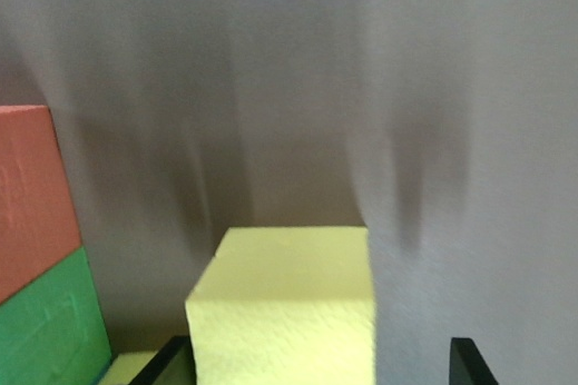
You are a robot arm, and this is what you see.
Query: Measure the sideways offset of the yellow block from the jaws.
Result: 1 cm to the left
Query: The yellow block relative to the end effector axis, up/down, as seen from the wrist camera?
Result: 2 cm up
